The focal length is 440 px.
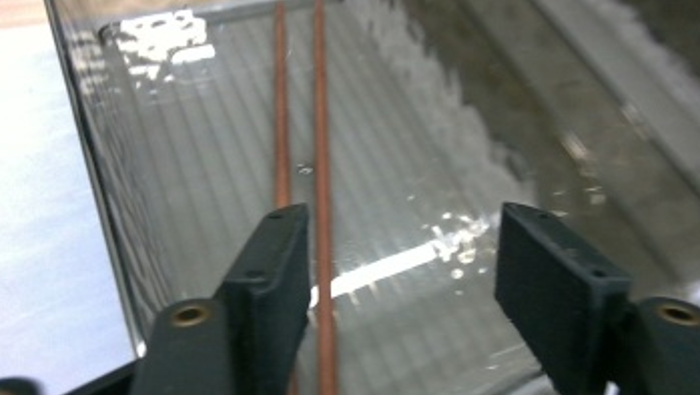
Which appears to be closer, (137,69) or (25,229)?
(25,229)

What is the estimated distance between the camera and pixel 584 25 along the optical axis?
0.313 m

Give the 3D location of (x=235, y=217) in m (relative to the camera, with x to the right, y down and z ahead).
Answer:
(-0.053, 0.010, 0.207)

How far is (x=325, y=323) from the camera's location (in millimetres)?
186

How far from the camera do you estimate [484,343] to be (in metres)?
0.191

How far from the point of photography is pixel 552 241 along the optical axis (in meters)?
0.080

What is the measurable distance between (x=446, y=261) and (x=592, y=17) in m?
0.241

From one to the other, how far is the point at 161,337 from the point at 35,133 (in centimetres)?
20.4

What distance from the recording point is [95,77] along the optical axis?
0.676ft

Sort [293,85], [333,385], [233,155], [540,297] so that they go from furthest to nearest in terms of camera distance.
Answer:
[293,85], [233,155], [333,385], [540,297]

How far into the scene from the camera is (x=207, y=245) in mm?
198

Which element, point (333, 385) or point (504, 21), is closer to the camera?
point (333, 385)

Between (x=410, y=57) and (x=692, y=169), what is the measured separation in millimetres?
188

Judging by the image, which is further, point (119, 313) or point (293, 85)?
point (293, 85)

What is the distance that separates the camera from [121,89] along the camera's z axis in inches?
9.22

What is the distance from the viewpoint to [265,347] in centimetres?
7.0

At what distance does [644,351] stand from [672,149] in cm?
26.6

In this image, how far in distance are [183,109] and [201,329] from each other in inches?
7.59

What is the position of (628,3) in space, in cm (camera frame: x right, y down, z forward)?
(20.0, -13.9, 30.4)

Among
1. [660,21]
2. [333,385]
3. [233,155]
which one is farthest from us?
[660,21]

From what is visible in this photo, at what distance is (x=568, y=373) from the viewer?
7.3 cm

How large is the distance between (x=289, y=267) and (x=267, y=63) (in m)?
0.200

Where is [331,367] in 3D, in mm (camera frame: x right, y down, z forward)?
(-7, 69, 176)
